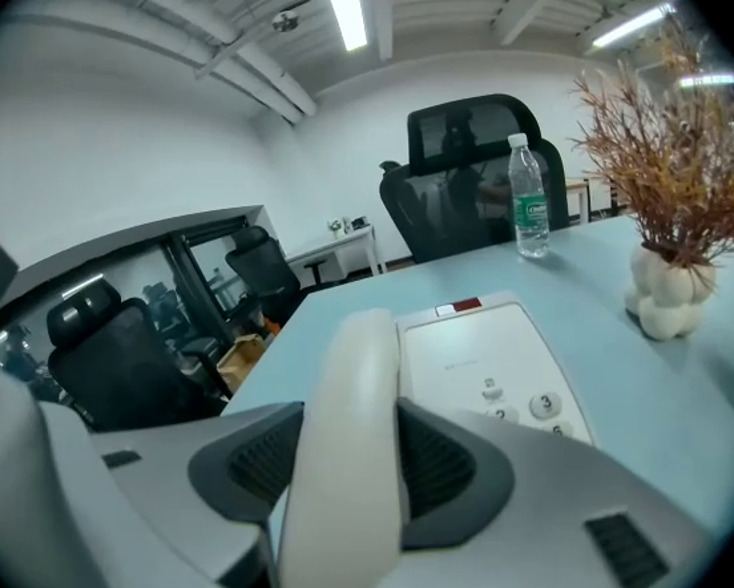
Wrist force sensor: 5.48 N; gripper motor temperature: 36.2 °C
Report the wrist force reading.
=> 5.48 N
Which is closest to the camera between the keypad seen at (511, 405) and the point at (266, 238)?
=> The keypad seen at (511, 405)
In the actual world, the keypad seen at (511, 405) is how far from the white handset seen at (345, 466) (cm)?
=> About 10 cm
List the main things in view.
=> In view are a white telephone with its handset between gripper jaws, a water bottle, a vase with a dried plant, a light blue table, black office chairs, a white desk and ceiling lights.
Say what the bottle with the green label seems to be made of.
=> It seems to be made of clear plastic.
The point at (250, 190) — depth (cm)?
=> About 180 cm
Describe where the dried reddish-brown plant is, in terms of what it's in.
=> The dried plant is in a white, bubble-shaped vase on the table.
Quick one: depth of the white handset seen at (345, 466) (cm)?
=> About 7 cm
